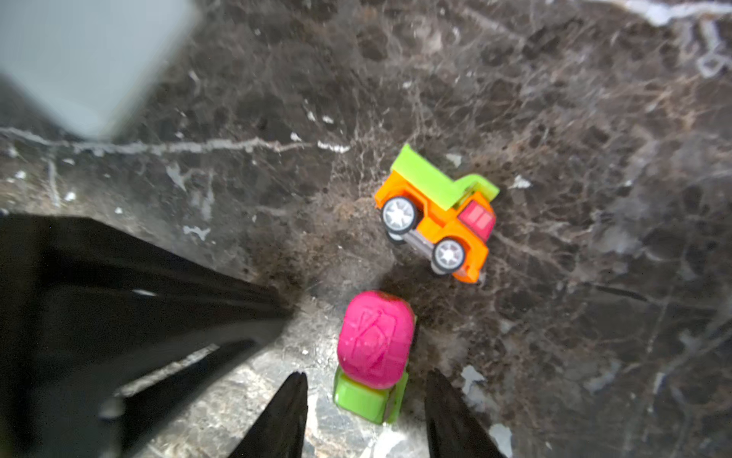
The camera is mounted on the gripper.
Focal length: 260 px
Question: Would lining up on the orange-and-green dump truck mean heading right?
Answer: yes

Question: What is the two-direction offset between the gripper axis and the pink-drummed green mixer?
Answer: 4 millimetres right and 20 millimetres up in the gripper's own frame.

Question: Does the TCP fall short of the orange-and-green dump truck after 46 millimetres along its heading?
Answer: no

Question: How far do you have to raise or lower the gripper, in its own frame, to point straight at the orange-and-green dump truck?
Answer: 53 millimetres up.

